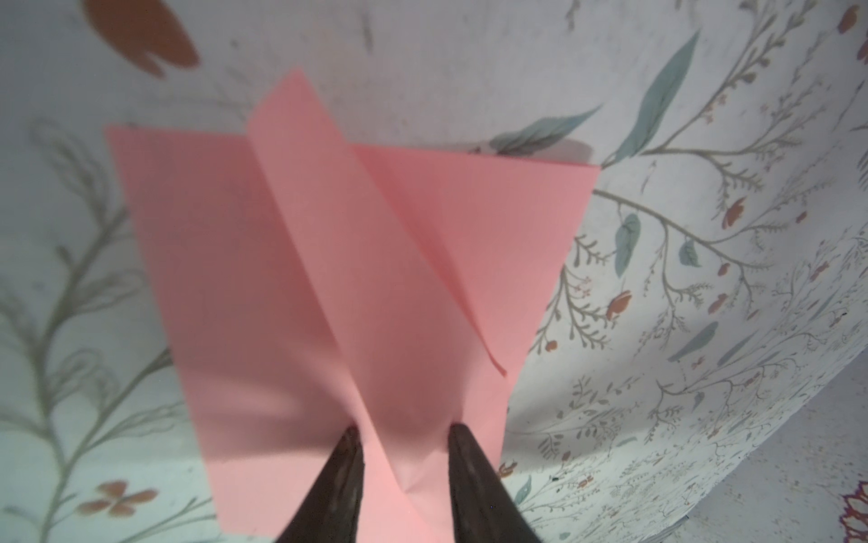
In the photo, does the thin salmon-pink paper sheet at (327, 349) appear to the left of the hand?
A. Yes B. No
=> A.
